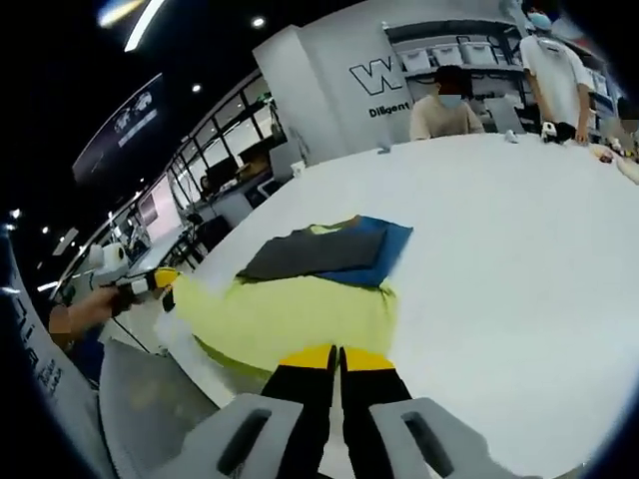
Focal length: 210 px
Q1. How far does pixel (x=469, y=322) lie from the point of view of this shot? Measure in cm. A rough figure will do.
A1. around 19 cm

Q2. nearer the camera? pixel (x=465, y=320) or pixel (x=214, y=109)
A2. pixel (x=465, y=320)

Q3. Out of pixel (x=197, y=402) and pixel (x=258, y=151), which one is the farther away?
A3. pixel (x=258, y=151)

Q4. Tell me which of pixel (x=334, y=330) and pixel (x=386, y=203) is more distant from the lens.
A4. pixel (x=386, y=203)

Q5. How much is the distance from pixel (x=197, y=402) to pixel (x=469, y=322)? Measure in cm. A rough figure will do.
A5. around 40 cm

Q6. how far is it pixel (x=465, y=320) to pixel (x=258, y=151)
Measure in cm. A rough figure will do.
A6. around 394 cm

